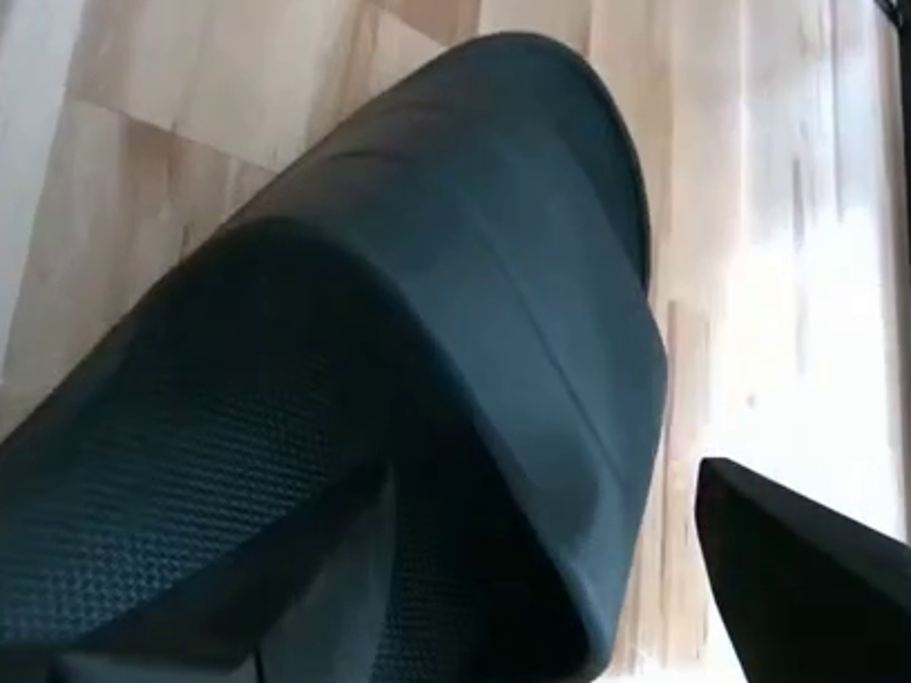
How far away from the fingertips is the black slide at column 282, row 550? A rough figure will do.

5 cm

